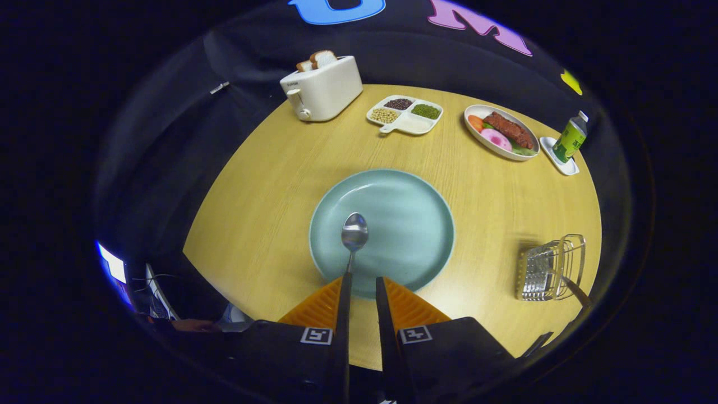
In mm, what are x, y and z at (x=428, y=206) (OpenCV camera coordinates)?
(93, -5, 255)

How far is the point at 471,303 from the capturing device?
187 mm

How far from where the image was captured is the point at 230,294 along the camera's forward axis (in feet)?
0.767

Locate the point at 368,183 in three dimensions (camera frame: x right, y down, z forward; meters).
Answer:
(0.007, -0.046, 0.281)

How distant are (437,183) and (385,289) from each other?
8.77 inches

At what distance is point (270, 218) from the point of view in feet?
0.974

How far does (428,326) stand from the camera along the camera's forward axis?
67 mm

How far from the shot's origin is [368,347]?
184 millimetres

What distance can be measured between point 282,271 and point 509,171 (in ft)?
1.473

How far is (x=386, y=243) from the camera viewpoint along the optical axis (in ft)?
0.795

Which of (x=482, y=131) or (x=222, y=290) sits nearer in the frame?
(x=222, y=290)

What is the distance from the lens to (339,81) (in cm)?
34.1

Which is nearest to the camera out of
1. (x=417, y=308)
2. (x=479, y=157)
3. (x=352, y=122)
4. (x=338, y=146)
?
(x=417, y=308)

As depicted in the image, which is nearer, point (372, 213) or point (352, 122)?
point (372, 213)

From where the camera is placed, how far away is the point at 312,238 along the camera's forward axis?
23.6 centimetres

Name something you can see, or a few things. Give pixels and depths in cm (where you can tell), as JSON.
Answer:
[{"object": "wire cutlery holder", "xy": [552, 269]}, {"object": "spoon", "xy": [354, 235], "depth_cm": 24.9}, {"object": "plate", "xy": [409, 224], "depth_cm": 24.9}]

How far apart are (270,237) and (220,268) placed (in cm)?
15.0

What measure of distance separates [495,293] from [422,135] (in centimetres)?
35.6
